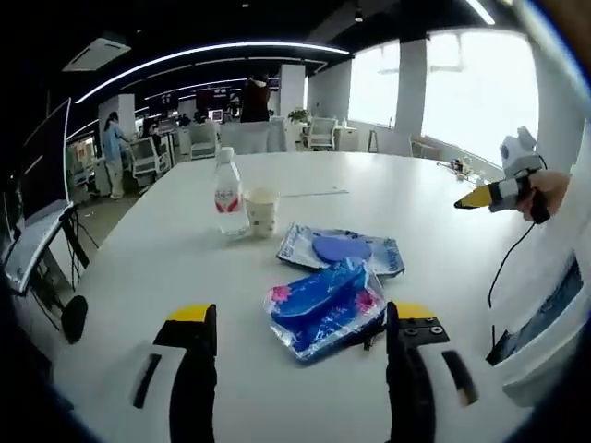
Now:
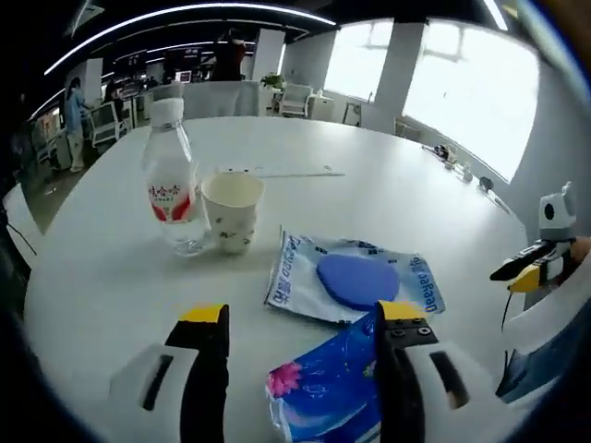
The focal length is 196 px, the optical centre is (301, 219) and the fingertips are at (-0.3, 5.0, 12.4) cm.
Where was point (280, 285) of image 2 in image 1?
[286, 249]
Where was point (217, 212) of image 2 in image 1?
[251, 208]
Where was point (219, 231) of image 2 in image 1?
[253, 221]
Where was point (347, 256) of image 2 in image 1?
[335, 238]
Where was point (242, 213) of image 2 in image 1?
[265, 208]
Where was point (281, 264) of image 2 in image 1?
[288, 238]
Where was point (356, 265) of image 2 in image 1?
[340, 243]
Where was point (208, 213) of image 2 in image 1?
[247, 210]
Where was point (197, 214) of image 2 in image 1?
[241, 210]
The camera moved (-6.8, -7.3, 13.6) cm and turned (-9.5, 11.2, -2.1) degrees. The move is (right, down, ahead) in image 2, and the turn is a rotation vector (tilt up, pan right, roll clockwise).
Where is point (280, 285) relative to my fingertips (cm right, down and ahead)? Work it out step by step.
In image 1: (286, 249)
Lens distortion: small
With the camera's turn undone = (286, 249) rotated by (9.5, -11.2, 2.1) degrees = (246, 215)
Shift in y = 215 - 285 = -70 px
Pixels from centre = 215 - 219 = -4 px
Depth = (focal length * move down - pixels from centre * move ahead) / shift = (196 * (-7.3) - (-4) * 13.6) / (-70) = (-1430.8 - (-54.4)) / (-70) = -1376.4 / (-70) = 19.7 cm
Right of the camera ≈ -2.2 cm
Down from the camera ≈ 6.9 cm
Offset = (right, down, depth) - fingertips = (-2.2, 6.9, 19.7) - (-0.3, 5.0, 12.4) = (-1.9, 1.9, 7.3) cm
Between the fingers? no
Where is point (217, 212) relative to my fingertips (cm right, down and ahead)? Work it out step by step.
In image 1: (251, 208)
Lens distortion: small
With the camera's turn undone = (251, 208) rotated by (9.5, -11.2, 2.1) degrees = (207, 170)
Shift in y = 170 - 212 = -42 px
Pixels from centre = 170 - 219 = -49 px
Depth = (focal length * move down - pixels from centre * move ahead) / shift = (196 * (-7.3) - (-49) * 13.6) / (-42) = (-1430.8 - (-666.4)) / (-42) = -764.4 / (-42) = 18.2 cm
Right of the camera ≈ -8.4 cm
Down from the camera ≈ -0.7 cm
Offset = (right, down, depth) - fingertips = (-8.4, -0.7, 18.2) - (-0.3, 5.0, 12.4) = (-8.1, -5.7, 5.8) cm
Between the fingers? no
